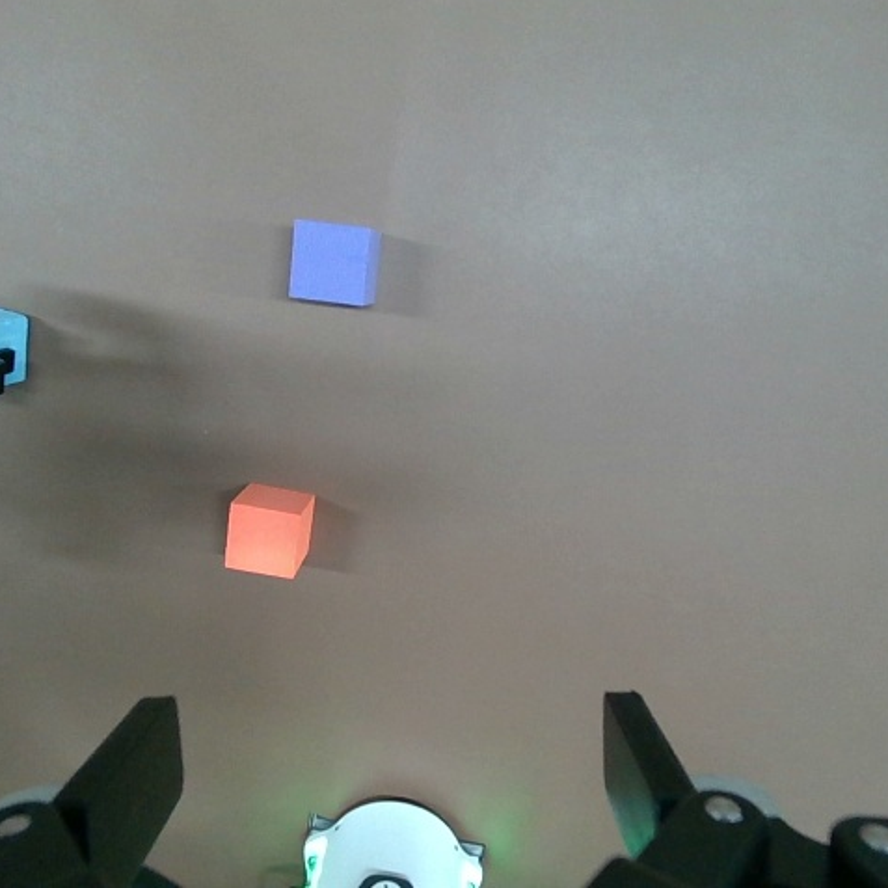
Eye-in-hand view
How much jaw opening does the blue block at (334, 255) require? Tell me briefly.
Probably around 6.5 centimeters.

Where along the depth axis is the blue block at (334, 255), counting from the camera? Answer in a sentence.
The depth is 55.4 centimeters.

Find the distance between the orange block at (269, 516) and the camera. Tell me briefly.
61.8 centimeters or so.

